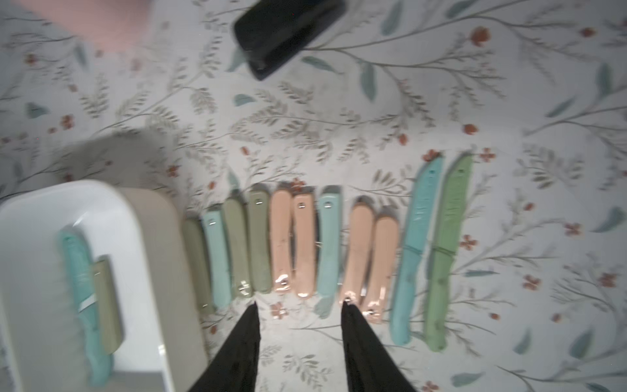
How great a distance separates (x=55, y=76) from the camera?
0.853 feet

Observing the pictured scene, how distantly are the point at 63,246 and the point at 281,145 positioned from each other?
272 millimetres

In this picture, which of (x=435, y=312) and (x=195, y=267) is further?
(x=195, y=267)

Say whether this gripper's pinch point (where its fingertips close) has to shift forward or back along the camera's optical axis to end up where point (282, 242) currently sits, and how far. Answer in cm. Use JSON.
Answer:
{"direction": "forward", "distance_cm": 12.6}

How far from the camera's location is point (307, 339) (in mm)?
234

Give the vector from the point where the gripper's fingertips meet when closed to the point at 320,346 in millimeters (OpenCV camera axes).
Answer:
(17, 102, 137)

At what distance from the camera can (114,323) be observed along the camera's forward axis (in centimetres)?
25.5

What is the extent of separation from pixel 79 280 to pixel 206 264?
16.0cm

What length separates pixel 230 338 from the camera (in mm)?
74

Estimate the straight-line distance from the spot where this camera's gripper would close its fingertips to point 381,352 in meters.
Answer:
0.037

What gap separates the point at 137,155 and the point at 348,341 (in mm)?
281

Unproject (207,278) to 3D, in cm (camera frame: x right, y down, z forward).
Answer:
(-10.3, 8.6, 23.5)

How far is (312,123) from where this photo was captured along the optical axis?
0.220 metres

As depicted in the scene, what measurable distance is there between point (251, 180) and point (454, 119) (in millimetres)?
203

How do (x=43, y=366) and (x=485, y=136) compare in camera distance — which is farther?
(x=43, y=366)

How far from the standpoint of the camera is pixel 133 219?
0.179 meters

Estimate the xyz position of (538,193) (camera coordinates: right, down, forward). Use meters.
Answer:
(0.209, 0.001, 0.195)

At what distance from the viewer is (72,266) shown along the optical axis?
253 mm

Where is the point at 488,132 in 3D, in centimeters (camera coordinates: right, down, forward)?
(16.7, -5.0, 19.8)

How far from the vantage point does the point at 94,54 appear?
0.250 meters

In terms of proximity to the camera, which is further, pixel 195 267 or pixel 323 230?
pixel 195 267

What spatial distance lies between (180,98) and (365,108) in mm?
196

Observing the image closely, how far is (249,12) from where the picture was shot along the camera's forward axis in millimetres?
184

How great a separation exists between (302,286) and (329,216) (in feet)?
0.237

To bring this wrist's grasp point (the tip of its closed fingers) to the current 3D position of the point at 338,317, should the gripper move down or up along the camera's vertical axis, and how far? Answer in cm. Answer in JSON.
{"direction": "down", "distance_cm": 7.1}
